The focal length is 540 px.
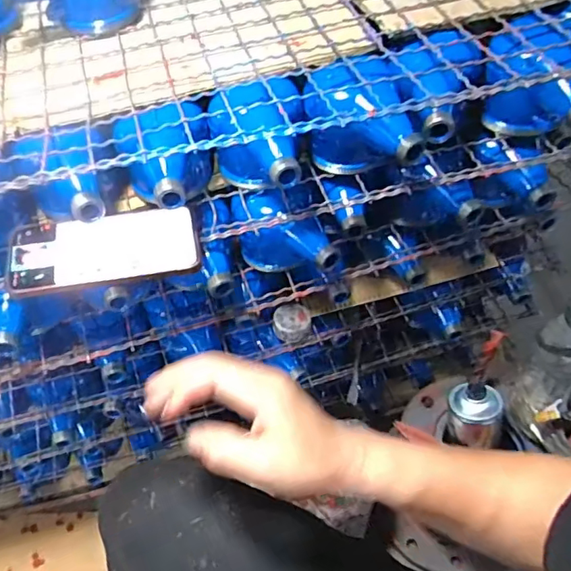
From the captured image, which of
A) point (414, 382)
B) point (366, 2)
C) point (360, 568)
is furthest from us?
point (414, 382)

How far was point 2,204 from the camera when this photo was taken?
0.471m

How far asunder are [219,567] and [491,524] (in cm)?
21.9

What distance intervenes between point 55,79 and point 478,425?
2.021 feet

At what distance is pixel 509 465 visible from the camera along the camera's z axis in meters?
0.406

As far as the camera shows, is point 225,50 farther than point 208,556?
Yes

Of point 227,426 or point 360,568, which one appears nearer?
point 227,426

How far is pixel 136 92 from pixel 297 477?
13.23 inches

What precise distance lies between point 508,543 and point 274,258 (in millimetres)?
342

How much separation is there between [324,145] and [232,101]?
0.103 meters

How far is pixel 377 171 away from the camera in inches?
23.19

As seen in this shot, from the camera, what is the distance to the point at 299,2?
54.0 centimetres

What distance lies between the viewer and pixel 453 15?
0.500 m

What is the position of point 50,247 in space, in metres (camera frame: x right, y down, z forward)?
(-0.205, -0.033, 0.460)

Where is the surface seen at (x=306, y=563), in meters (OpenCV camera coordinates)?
(0.019, 0.249, 0.463)

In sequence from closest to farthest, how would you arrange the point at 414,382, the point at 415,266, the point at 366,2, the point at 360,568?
the point at 360,568 < the point at 366,2 < the point at 415,266 < the point at 414,382

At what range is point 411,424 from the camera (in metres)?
0.745

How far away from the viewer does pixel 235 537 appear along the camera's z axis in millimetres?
449

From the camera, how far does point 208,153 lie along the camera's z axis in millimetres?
513

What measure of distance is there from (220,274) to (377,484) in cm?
23.5

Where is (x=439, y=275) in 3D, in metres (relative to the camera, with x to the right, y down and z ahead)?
(0.196, -0.010, 0.709)

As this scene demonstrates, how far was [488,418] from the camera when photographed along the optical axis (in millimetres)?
679

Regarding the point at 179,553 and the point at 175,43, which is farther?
the point at 175,43
